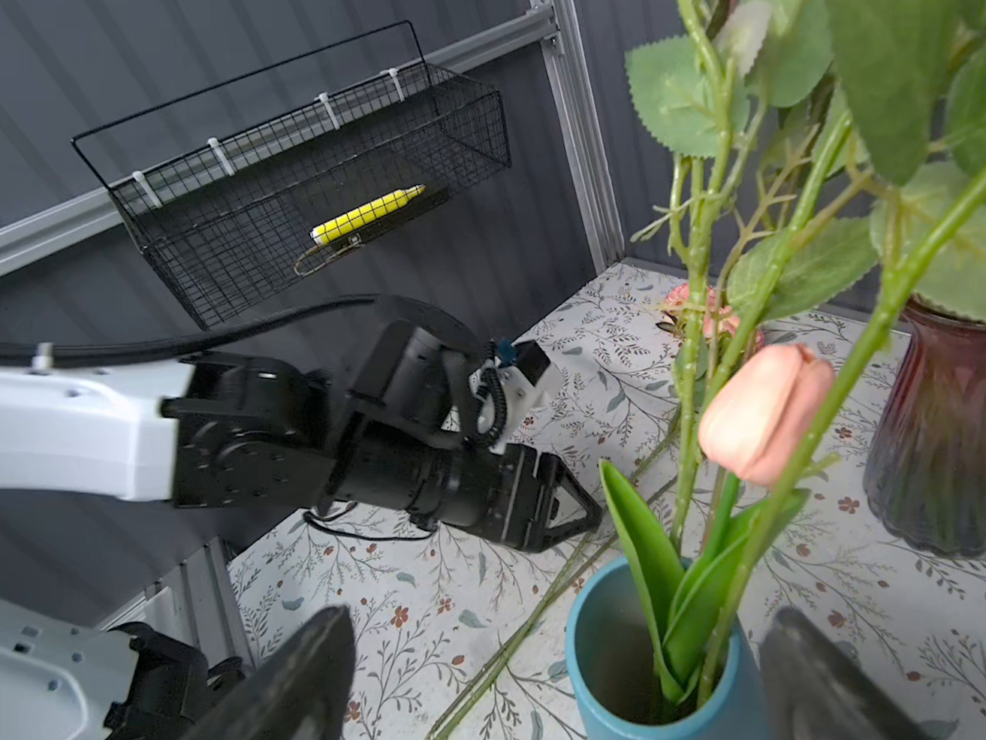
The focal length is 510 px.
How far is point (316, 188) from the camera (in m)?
0.610
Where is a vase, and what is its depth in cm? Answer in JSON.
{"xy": [948, 448], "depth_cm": 33.6}
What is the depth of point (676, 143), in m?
0.166
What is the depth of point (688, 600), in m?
0.199
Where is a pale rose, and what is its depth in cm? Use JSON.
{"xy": [758, 417], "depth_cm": 16.1}
